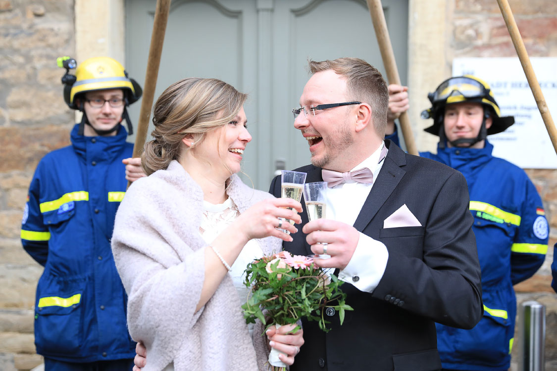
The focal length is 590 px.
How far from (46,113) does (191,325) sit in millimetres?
3362

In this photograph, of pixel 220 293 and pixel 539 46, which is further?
pixel 539 46

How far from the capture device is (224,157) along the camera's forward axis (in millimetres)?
2338

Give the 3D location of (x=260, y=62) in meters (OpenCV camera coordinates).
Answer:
(-0.15, -1.04, 4.93)

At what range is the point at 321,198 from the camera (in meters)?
1.91

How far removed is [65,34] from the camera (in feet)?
15.6

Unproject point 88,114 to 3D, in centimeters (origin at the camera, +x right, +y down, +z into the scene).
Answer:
(-127, -48, 392)

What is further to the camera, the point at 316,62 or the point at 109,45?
the point at 109,45

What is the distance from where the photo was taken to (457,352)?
3.40 metres

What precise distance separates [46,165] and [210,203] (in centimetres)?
192

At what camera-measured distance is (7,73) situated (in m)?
4.79

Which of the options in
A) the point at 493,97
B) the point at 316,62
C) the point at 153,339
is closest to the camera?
the point at 153,339

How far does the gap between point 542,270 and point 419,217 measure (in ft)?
9.21

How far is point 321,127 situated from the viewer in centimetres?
243

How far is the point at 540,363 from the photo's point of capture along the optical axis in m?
3.61

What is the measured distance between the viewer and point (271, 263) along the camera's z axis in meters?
1.92

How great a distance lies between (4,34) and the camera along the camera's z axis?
15.7ft

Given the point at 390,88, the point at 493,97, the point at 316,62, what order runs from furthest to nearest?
the point at 493,97 > the point at 390,88 > the point at 316,62

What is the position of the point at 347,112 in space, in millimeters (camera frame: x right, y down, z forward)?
(285, -304, 2424)

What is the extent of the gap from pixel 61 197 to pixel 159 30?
1.50 m

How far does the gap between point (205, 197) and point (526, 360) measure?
8.12 ft

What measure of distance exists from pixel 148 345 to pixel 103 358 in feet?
5.12

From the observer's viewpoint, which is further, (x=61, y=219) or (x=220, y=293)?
(x=61, y=219)
